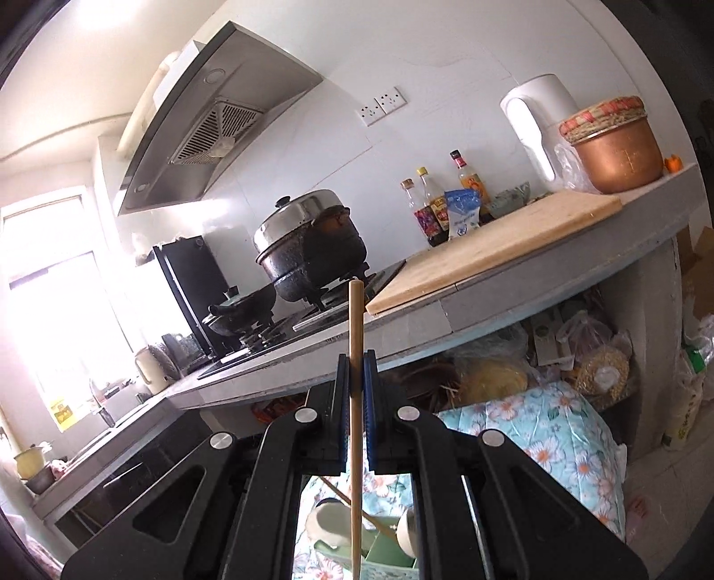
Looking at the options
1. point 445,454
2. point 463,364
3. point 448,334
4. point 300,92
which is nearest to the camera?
point 445,454

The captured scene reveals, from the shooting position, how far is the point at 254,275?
1265 mm

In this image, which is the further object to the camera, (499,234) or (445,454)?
(499,234)

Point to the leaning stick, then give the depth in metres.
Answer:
(357,508), 0.121 metres

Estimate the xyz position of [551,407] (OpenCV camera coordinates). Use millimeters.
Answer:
(343, 195, 356)

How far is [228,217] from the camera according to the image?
48.22 inches

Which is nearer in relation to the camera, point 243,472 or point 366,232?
point 243,472

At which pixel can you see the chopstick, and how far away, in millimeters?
(356, 402), 110 millimeters

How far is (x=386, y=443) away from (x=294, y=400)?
1.216 metres

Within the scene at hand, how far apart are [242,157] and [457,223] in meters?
0.987

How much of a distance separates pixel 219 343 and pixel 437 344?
1046 millimetres

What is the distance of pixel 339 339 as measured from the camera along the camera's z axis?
48.3 centimetres

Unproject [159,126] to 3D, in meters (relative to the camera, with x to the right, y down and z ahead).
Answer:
(-0.647, -0.561, 0.609)

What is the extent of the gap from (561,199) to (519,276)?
25.3 centimetres

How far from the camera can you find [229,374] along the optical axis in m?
0.664

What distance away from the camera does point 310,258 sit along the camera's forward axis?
629 mm

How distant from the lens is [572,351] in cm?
52.3

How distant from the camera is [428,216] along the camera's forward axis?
852 mm

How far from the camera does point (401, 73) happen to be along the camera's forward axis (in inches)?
29.36
